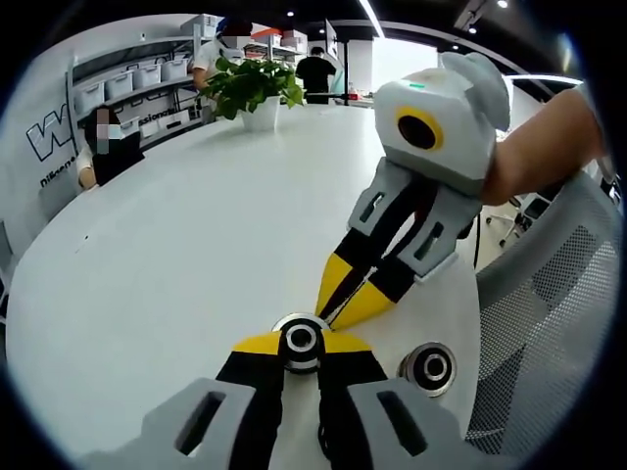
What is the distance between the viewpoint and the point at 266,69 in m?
0.513

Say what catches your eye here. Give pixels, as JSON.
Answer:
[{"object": "wall", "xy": [54, 169]}]

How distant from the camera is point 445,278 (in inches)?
6.94

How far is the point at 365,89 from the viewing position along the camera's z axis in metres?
3.977

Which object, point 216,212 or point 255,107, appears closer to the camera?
point 216,212

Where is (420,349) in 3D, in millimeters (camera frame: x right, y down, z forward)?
(75, 76, 112)

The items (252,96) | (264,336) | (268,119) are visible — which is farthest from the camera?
(268,119)

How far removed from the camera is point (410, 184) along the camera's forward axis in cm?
12.8

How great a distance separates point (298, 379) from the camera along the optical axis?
0.117m

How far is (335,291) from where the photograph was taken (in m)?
0.136

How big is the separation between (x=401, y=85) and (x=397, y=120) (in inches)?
0.80

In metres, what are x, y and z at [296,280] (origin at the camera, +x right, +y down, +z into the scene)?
(-0.012, 0.038, 0.182)

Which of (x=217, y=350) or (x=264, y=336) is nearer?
(x=264, y=336)

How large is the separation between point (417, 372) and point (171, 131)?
2.486 m

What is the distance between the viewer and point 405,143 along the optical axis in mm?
101

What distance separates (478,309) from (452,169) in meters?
0.148

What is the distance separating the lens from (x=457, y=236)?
0.328 ft
